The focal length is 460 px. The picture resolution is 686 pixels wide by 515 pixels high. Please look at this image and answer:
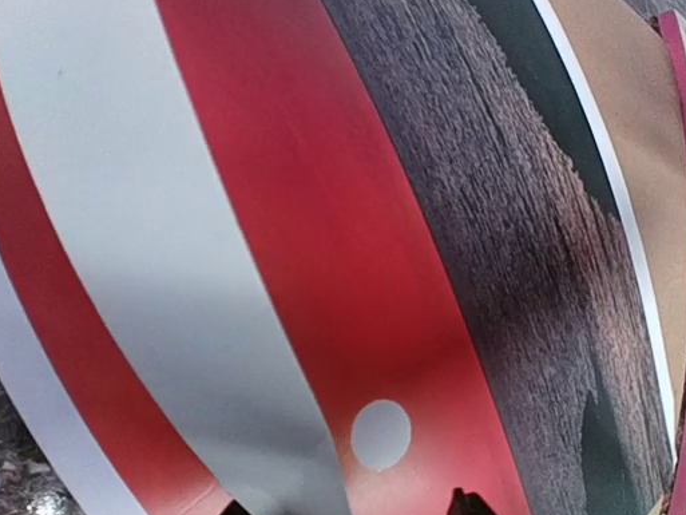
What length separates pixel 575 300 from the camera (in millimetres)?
203

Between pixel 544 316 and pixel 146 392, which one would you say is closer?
pixel 146 392

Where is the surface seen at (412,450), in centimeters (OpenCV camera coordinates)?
(2.6, 7.1, 15.7)

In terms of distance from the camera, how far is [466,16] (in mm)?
184

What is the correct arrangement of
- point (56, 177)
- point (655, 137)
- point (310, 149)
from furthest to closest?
point (655, 137) > point (310, 149) > point (56, 177)

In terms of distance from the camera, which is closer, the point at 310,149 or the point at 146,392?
the point at 146,392

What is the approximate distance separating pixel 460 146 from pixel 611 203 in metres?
0.12

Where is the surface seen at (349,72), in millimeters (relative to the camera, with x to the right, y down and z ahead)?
(2, -66, 155)

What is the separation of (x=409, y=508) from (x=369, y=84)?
0.16 metres

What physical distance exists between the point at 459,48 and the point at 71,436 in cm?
20.3

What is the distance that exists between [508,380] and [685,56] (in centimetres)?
32.5

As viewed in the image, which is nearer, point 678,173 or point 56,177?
point 56,177

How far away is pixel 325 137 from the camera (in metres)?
0.15

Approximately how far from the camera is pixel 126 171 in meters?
0.12

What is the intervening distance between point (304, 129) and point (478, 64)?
92 mm

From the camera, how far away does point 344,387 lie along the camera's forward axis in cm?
14.7

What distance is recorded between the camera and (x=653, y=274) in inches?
9.59

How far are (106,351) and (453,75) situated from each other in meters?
0.16

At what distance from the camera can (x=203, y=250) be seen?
0.13 metres

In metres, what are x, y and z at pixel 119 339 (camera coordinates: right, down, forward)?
(-0.064, 0.023, 0.120)

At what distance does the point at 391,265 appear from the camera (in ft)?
0.52

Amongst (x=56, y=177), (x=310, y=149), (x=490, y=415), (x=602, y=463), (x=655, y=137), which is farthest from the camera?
(x=655, y=137)

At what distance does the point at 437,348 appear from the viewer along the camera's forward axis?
0.16 m
